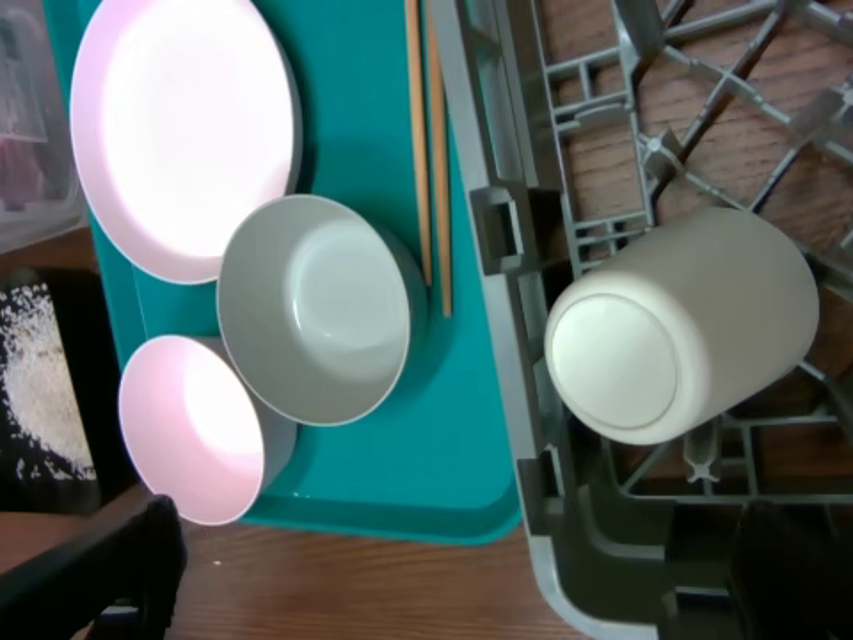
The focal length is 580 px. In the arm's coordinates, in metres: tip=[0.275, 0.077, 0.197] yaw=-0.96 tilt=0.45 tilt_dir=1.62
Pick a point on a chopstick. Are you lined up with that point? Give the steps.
Chopstick: pixel (438, 152)
Where the gripper would land: (575, 372)
Gap right in the image ≈ -0.094 m
Gap up in the image ≈ 0.080 m
Image right, in the arm's axes = (cos(yaw), sin(yaw)) = (cos(-0.96), sin(-0.96)) = (0.574, -0.819)
Image up, in the arm's axes = (-sin(yaw), cos(yaw)) = (0.819, 0.574)
Move = gap right · image right + gap up · image up = -0.094 · (0.574, -0.819) + 0.080 · (0.819, 0.574) = (0.012, 0.123) m
Target = tip + move = (0.275, 0.077) + (0.012, 0.123) = (0.287, 0.200) m
Distance to move = √(0.012² + 0.123²) = 0.124 m
Lined up (within 0.02 m)? 0.124 ≥ 0.02, so no
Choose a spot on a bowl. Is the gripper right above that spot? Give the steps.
Bowl: pixel (324, 303)
Where the gripper would land: (575, 372)
Gap right in the image ≈ -0.169 m
Gap up in the image ≈ -0.005 m, ignoring height (the point only appears above the landing spot because of the viewpoint)
Image right, in the arm's axes = (cos(yaw), sin(yaw)) = (cos(-0.96), sin(-0.96)) = (0.574, -0.819)
Image up, in the arm's axes = (-sin(yaw), cos(yaw)) = (0.819, 0.574)
Move = gap right · image right + gap up · image up = -0.169 · (0.574, -0.819) + (-0.005) · (0.819, 0.574) = (-0.101, 0.136) m
Target = tip + move = (0.275, 0.077) + (-0.101, 0.136) = (0.174, 0.213) m
Distance to move = √((-0.101)² + 0.136²) = 0.169 m
Lined up (within 0.02 m)? 0.169 ≥ 0.02, so no
